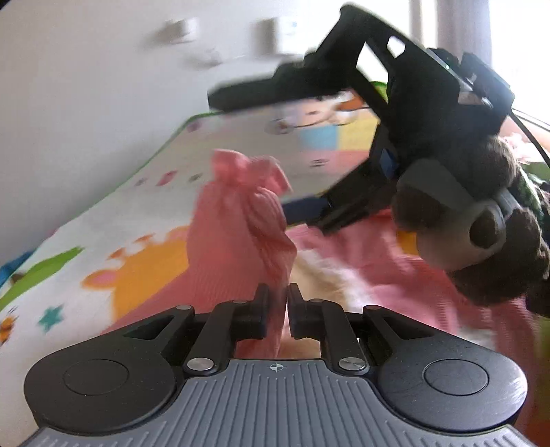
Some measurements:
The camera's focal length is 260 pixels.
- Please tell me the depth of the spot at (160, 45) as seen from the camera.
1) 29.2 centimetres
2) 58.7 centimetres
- 2) 58.7 centimetres
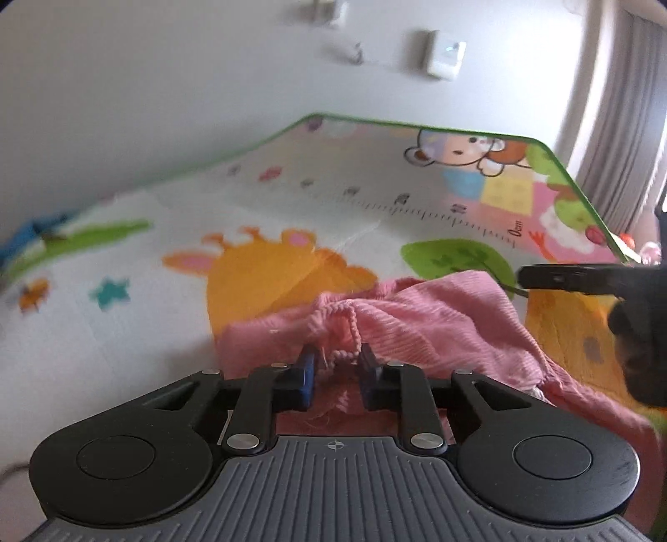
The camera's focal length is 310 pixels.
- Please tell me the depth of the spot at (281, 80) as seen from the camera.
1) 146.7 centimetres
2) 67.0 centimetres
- 2) 67.0 centimetres
